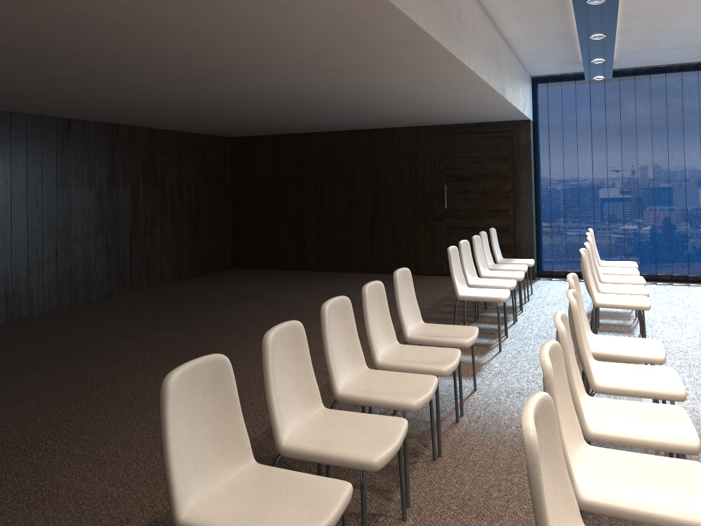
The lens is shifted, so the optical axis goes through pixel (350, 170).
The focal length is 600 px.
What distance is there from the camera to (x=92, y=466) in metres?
3.27

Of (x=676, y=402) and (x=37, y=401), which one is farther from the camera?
(x=37, y=401)

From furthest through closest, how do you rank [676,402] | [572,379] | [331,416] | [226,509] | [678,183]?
[678,183], [676,402], [331,416], [572,379], [226,509]

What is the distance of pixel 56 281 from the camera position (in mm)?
7626

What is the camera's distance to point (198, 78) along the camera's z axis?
17.1ft

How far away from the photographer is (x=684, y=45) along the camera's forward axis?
7.45 metres

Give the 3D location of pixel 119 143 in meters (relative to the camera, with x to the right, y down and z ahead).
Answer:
(-3.35, -0.39, 8.70)

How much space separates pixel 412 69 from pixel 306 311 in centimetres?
351

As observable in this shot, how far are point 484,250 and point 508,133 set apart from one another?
2753 mm

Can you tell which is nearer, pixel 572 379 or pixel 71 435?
pixel 572 379

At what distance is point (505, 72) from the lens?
6.90m

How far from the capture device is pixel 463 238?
379 inches

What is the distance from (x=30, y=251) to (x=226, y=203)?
4171 millimetres

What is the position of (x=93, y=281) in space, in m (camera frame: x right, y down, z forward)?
(-3.50, 1.51, 8.18)

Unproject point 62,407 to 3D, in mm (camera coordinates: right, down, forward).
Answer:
(-2009, 1653, 4188)

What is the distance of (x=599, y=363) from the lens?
3382 millimetres

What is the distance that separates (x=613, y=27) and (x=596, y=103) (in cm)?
375

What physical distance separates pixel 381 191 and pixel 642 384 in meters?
7.20

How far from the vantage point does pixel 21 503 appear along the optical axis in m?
2.91

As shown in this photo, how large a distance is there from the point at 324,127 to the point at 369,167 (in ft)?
3.60

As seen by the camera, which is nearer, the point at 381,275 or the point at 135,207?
the point at 135,207

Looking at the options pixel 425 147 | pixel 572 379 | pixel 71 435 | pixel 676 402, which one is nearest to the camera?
pixel 572 379

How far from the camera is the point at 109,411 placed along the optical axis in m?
4.09
